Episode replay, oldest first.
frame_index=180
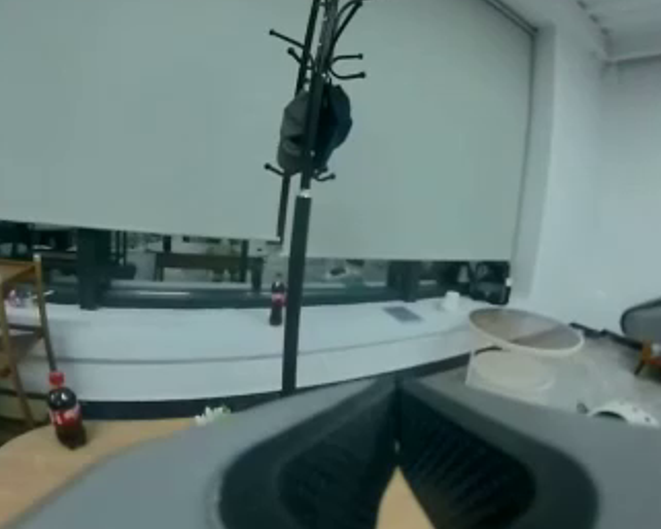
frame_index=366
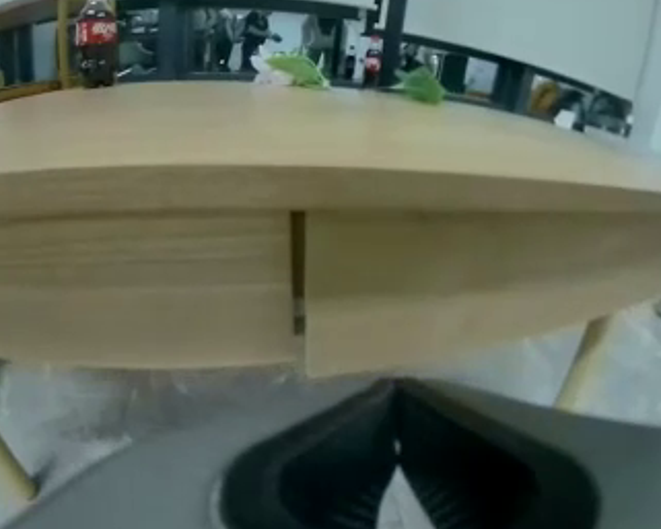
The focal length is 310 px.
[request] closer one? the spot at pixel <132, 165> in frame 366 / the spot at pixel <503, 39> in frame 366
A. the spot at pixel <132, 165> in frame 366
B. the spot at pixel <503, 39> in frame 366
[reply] A.
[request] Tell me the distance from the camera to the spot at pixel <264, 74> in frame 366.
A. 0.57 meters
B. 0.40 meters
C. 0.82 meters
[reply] B.
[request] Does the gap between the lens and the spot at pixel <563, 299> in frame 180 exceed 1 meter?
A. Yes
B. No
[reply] A.
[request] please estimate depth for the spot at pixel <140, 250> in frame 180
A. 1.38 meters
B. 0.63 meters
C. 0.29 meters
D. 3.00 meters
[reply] A.
